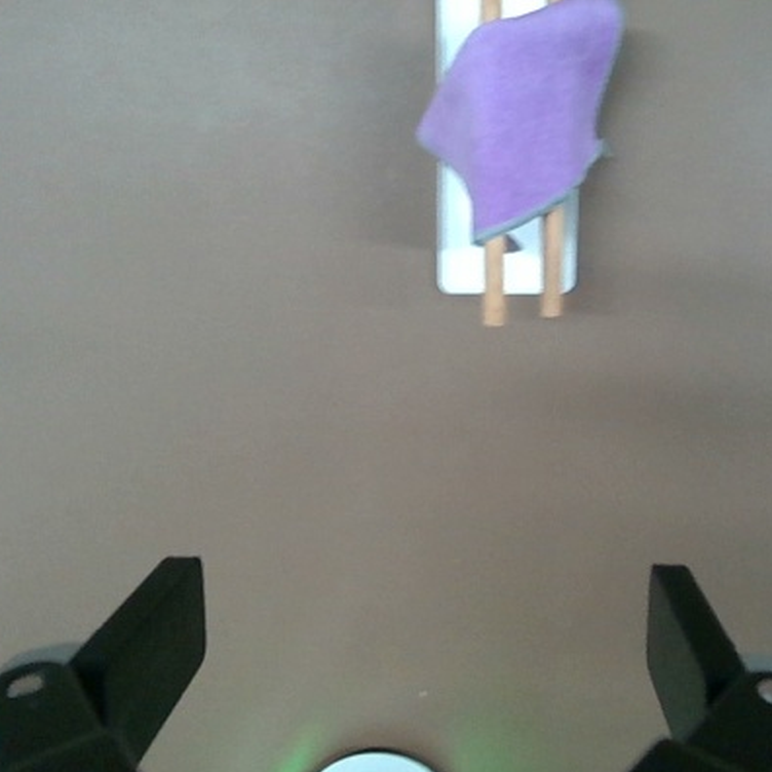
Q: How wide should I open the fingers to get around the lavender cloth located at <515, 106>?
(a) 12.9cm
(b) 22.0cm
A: (a) 12.9cm
